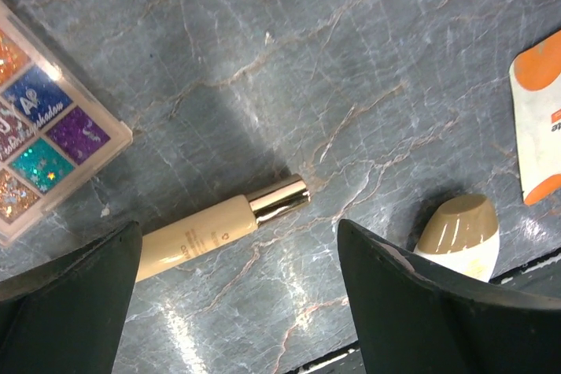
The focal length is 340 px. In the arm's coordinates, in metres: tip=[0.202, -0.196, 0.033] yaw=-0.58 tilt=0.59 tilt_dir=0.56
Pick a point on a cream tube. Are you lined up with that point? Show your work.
Cream tube: at (233, 218)
Going straight down, the gripper lands at: (233, 222)
Error right in the picture ≈ 0.000 m
Error up in the picture ≈ 0.001 m
Picture right, in the arm's axes = (cos(yaw), sin(yaw)) = (cos(-0.58), sin(-0.58)) = (0.836, -0.548)
Picture up, in the arm's axes = (-sin(yaw), cos(yaw)) = (0.548, 0.836)
Move = error right * picture right + error up * picture up = 0.000 * (0.836, -0.548) + 0.001 * (0.548, 0.836) = (0.001, 0.001) m
Goal = tip + move = (0.202, -0.196) + (0.001, 0.001) = (0.203, -0.195) m
Length of the move = sqrt(0.001^2 + 0.001^2) = 0.001 m
Lined up (within 0.02 m)? 0.001 < 0.02, so yes
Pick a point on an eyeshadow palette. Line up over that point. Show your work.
Eyeshadow palette: at (12, 135)
Going straight down, the gripper lands at: (233, 222)
Error right in the picture ≈ -0.083 m
Error up in the picture ≈ 0.043 m
Picture right, in the arm's axes = (cos(yaw), sin(yaw)) = (cos(-0.58), sin(-0.58)) = (0.836, -0.548)
Picture up, in the arm's axes = (-sin(yaw), cos(yaw)) = (0.548, 0.836)
Move = error right * picture right + error up * picture up = -0.083 * (0.836, -0.548) + 0.043 * (0.548, 0.836) = (-0.046, 0.081) m
Goal = tip + move = (0.202, -0.196) + (-0.046, 0.081) = (0.156, -0.115) m
Length of the move = sqrt((-0.046)^2 + 0.081^2) = 0.093 m
Already lined up (within 0.02 m)? 0.093 >= 0.02, so no
